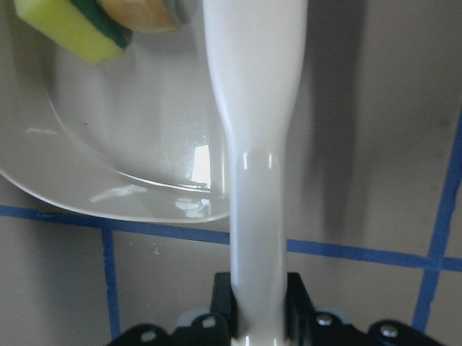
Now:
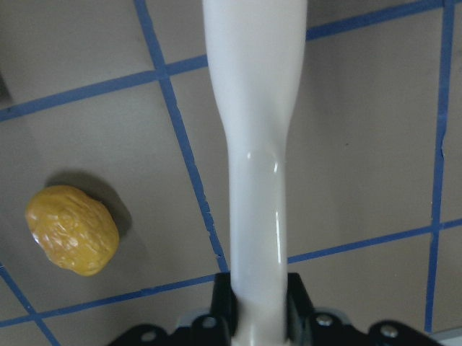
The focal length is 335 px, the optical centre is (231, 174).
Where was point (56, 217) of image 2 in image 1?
out of view
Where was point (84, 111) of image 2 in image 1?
[312, 267]
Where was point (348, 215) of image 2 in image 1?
out of view
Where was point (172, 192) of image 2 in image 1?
out of view
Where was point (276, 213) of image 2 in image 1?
moved
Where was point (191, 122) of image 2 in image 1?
[438, 328]
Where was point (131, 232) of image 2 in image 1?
out of view
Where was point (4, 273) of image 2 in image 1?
out of view
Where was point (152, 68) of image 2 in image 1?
[425, 256]
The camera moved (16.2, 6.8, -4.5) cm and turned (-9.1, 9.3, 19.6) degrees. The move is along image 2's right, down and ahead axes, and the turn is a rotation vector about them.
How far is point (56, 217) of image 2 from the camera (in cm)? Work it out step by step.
Match in image 1: out of view, so can't triangulate
Depth ≈ 29.9 cm
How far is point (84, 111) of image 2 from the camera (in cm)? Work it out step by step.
Match in image 1: (312, 267)
Lens distortion: small
Without the rotation = (312, 267) rotated by (9.1, -9.3, -19.6) degrees = (272, 189)
Disparity in x = 272 − 84 = 188 px
Pixels from centre = 272 − 231 = 41 px
Depth = (focal length × move right − pixels from centre × move ahead) ÷ disparity = (335 × 16.2 − 41 × (-4.5)) ÷ 188 = (5427 − (-184.5)) ÷ 188 = 5611.5 ÷ 188 = 29.8 cm
